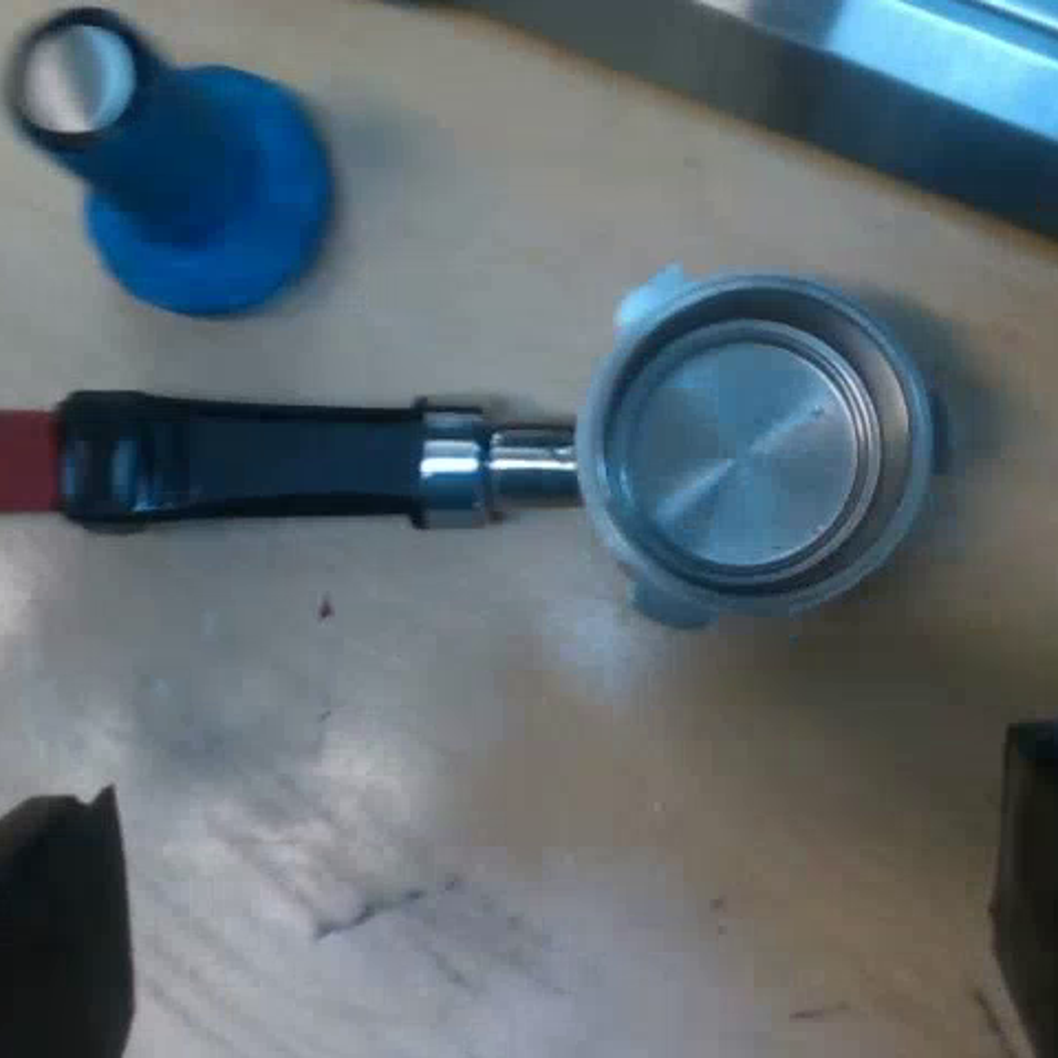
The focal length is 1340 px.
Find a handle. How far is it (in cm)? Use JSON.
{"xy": [146, 457], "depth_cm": 24.9}
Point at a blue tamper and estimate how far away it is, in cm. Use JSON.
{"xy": [201, 164], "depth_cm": 23.8}
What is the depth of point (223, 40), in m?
0.281
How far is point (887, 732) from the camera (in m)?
0.254
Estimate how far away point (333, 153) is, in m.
0.276
